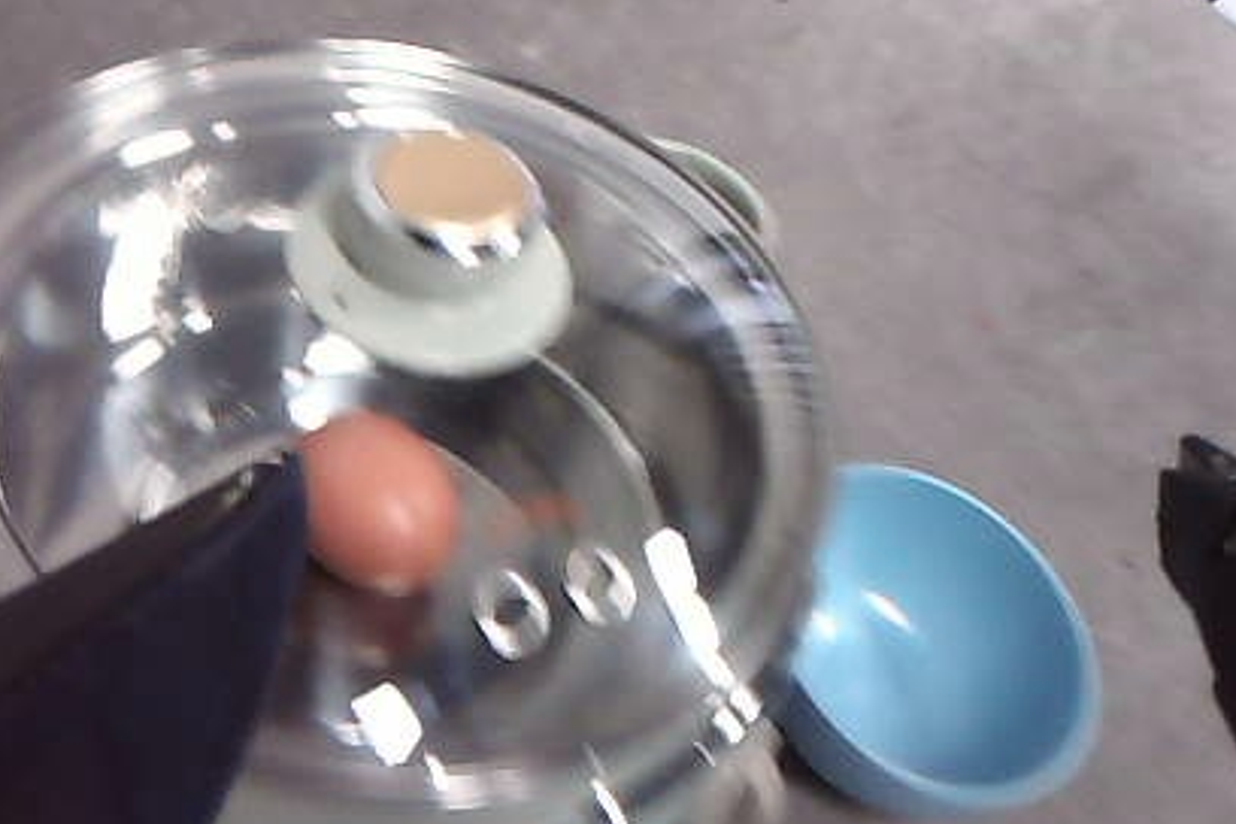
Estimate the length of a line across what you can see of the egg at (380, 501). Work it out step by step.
Actual size: about 5.3 cm
Opposite edges: (380, 413), (380, 589)
Size in the image = 589 - 413 = 176 px
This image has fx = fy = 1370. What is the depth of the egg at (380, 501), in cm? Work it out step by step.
Distance from the camera = focal length * actual size / size in the image = 1370 * 5.3 / 176 = 41.3 cm
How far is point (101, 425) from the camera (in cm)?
39.4
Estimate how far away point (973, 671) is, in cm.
49.1
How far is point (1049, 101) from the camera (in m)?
0.847
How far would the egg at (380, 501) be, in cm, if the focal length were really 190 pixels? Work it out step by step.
Distance from the camera = focal length * actual size / size in the image = 190 * 5.3 / 176 = 5.7 cm
